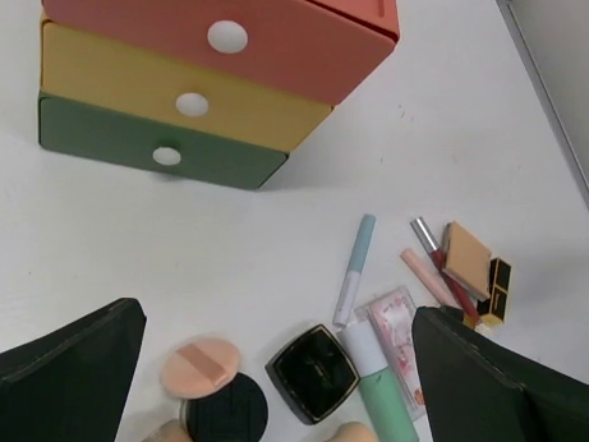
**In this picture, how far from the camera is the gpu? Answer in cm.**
can't see any gpu

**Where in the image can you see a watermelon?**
not in view

**Locate the peach puff and estimate the distance from the camera (cm).**
(201, 365), 35.7 cm

